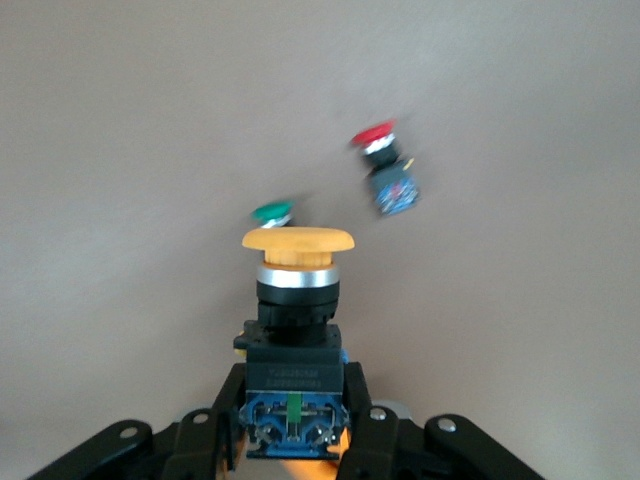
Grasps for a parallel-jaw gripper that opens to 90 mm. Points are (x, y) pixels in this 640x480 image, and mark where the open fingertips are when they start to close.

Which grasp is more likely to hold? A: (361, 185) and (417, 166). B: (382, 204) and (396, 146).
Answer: A

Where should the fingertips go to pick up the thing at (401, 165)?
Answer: [[357, 178], [416, 157]]

